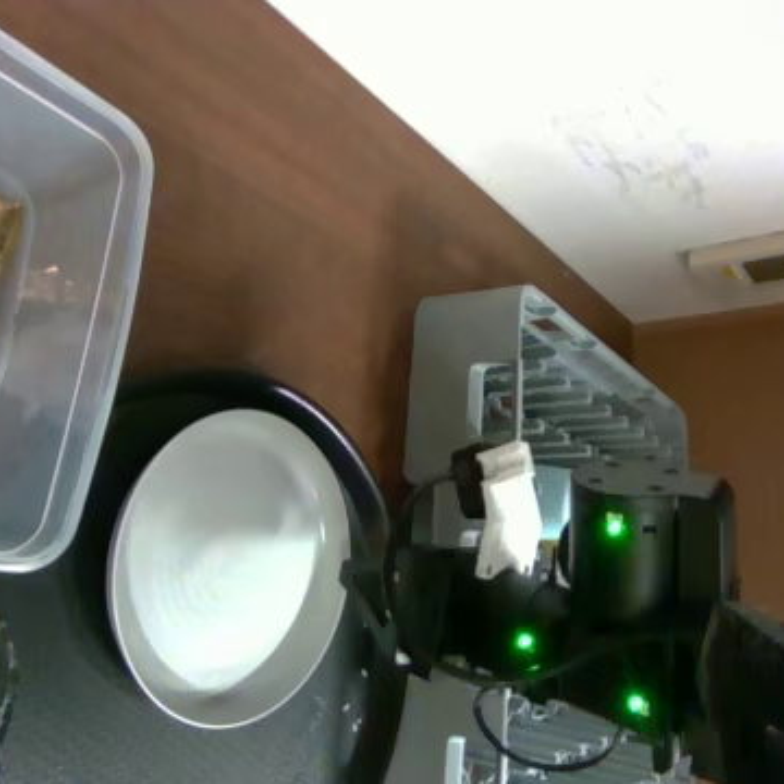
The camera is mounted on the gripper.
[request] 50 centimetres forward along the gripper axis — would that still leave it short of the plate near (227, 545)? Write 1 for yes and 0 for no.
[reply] 0
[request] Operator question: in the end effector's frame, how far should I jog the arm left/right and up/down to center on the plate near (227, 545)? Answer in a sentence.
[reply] In gripper coordinates, pointing the fingers straight at the plate near (227, 545) calls for a shift of 8.5 centimetres to the left and 20.9 centimetres down.
